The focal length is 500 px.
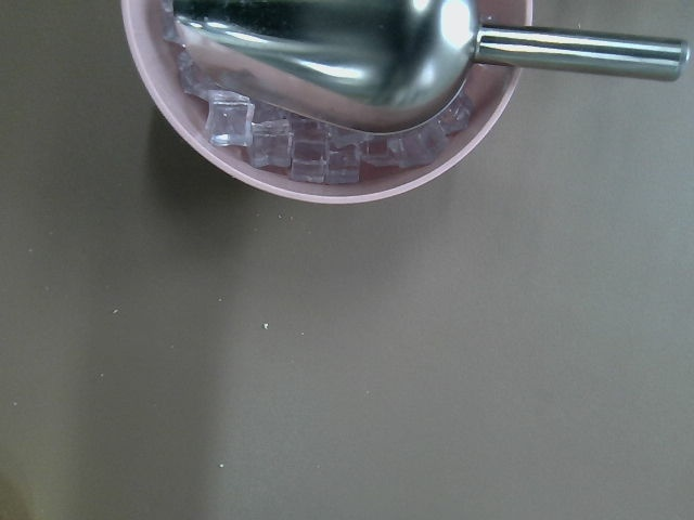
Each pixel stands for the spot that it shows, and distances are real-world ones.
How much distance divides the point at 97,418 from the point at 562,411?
0.323m

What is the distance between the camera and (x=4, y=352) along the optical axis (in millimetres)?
325

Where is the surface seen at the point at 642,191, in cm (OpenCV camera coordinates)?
(21.5, -4.9, 36.6)

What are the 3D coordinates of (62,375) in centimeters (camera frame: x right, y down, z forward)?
(-18.8, 7.7, 32.9)

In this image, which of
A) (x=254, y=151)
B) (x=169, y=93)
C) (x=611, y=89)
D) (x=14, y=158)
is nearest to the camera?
(x=169, y=93)

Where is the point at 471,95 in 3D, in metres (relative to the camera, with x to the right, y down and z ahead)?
(0.068, -0.090, 0.276)

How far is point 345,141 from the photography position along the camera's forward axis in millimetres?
287

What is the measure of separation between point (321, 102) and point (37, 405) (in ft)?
0.883

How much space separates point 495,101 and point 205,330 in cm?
22.9

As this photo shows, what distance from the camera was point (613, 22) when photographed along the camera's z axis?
0.361 m

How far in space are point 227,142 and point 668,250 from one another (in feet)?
1.055

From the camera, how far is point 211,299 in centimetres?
33.7

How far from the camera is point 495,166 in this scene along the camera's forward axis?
0.354 meters

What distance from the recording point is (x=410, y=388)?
0.352m

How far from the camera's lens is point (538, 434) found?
0.362m

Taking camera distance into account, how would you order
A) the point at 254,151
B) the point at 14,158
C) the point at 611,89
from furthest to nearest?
the point at 611,89 → the point at 14,158 → the point at 254,151

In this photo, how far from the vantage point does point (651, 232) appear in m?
0.367

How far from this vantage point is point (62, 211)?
0.326m

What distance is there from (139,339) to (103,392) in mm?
42

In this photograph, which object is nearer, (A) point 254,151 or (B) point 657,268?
(A) point 254,151

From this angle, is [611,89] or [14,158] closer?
[14,158]

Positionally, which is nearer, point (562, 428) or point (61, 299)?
point (61, 299)

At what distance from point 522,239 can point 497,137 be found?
7.5cm
